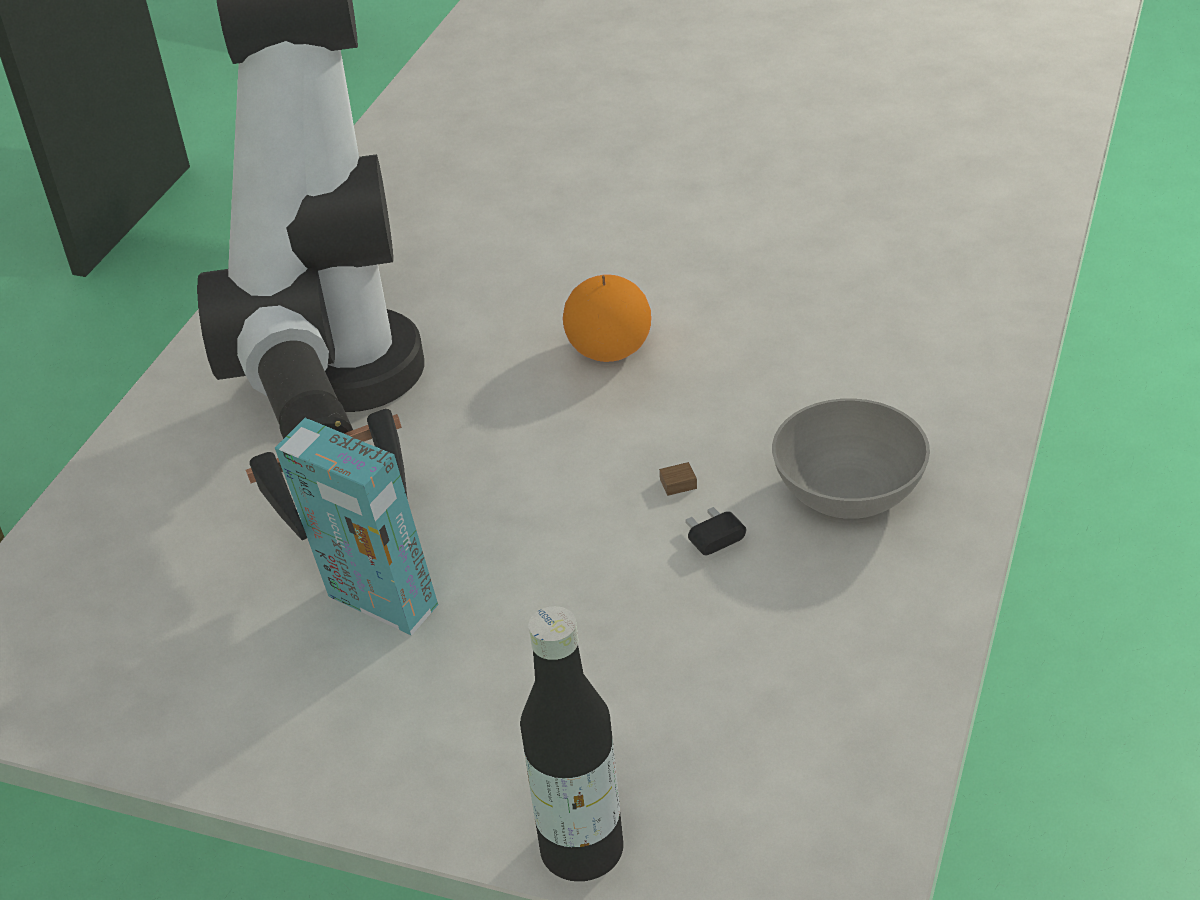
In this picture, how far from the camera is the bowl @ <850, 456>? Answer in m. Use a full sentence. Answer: As far as I can tell, the bowl @ <850, 456> is 1.51 metres from the camera.
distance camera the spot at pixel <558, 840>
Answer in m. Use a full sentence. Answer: The spot at pixel <558, 840> is at a depth of 1.18 metres.
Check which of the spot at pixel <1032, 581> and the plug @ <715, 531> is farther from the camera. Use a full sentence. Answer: From the camera's viewpoint, the farther of the spot at pixel <1032, 581> and the plug @ <715, 531> is the spot at pixel <1032, 581>.
